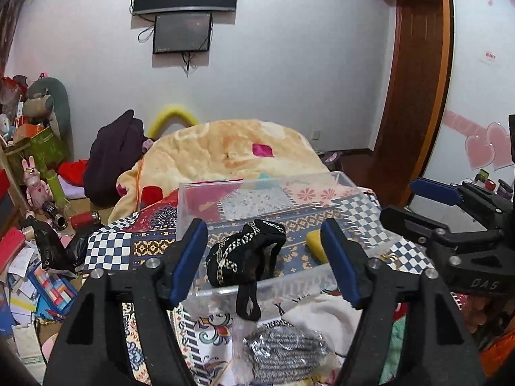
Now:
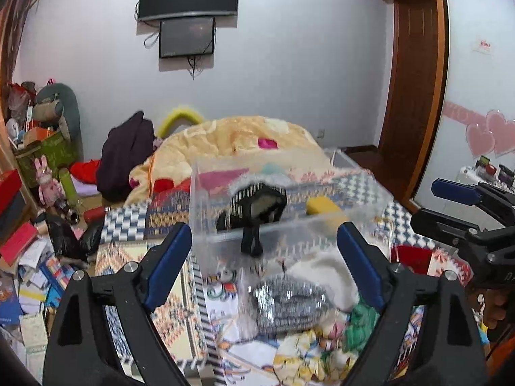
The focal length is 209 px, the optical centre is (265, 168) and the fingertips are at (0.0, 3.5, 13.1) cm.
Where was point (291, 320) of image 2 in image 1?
[289, 371]
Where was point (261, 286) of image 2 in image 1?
[257, 337]
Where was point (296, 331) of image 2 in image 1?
[294, 380]
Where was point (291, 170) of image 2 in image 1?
[288, 185]
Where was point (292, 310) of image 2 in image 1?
[290, 362]
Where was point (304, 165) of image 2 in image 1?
[302, 180]
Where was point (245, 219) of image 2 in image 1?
[240, 275]
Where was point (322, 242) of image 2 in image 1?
[322, 280]
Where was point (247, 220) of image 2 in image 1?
[243, 276]
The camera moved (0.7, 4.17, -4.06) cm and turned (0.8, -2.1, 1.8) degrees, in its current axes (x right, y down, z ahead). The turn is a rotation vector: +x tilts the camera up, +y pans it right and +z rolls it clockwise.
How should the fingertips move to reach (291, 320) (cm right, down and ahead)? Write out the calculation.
In image 1: (289, 371)
Lens distortion: too large to triangulate
Estimated depth ~ 15.3 cm
Right of the camera ~ 2.4 cm
Down from the camera ~ 14.0 cm
From the fingertips = (right, down, depth) - fingertips = (2.4, 14.0, 15.3) - (0.0, 3.5, 13.1) = (2.4, 10.5, 2.2) cm
If I closed now, would that point be between the fingertips? no
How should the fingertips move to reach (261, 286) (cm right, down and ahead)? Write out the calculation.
In image 1: (257, 337)
Lens distortion: too large to triangulate
Estimated depth ~ 18.2 cm
Right of the camera ~ -0.3 cm
Down from the camera ~ 11.7 cm
From the fingertips = (right, down, depth) - fingertips = (-0.3, 11.7, 18.2) - (0.0, 3.5, 13.1) = (-0.3, 8.2, 5.1) cm
If I closed now, would that point be between the fingertips? no
